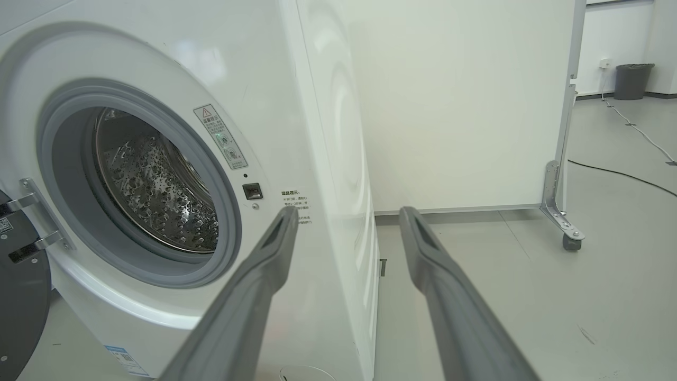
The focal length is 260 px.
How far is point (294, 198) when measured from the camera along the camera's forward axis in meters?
0.315

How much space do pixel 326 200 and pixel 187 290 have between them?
1.087 feet

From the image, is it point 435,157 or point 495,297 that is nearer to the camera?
point 495,297

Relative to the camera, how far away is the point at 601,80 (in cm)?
262.4

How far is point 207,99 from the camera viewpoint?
11.70 inches

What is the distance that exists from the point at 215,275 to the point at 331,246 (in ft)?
0.712

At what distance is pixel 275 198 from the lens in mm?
320

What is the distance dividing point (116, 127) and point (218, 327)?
62.8 cm

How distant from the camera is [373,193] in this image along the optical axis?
1.008 metres

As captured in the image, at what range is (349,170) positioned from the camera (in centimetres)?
46.8

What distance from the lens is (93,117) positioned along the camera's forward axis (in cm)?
41.8

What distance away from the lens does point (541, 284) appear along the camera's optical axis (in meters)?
0.708

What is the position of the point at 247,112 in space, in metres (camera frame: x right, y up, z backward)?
(-0.093, 0.103, -0.279)

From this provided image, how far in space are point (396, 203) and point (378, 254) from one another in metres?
0.213

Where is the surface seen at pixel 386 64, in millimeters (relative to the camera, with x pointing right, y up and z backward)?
(165, 449, -799)

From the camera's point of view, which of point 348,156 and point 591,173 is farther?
point 591,173

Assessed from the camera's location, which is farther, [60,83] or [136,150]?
[136,150]

